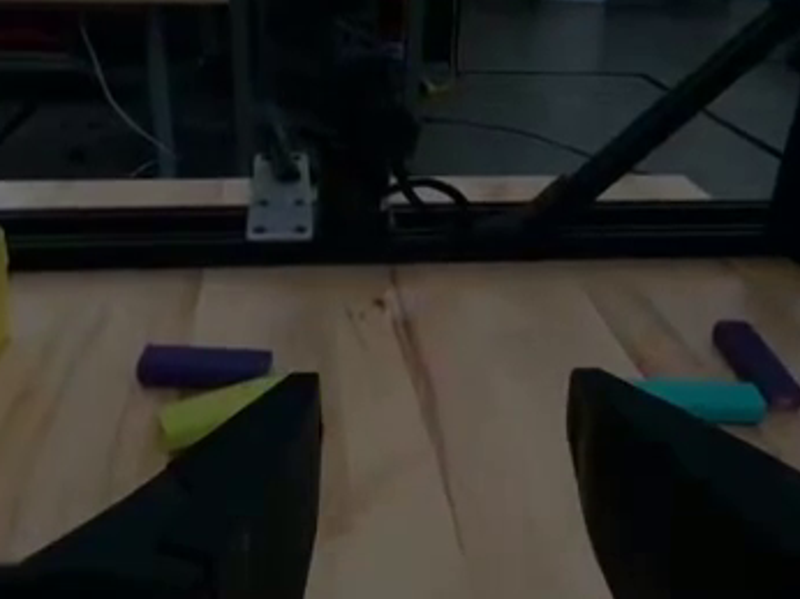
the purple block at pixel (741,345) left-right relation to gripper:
right
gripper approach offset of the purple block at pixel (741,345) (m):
0.336
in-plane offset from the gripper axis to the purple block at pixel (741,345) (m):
right by 0.219 and down by 0.150
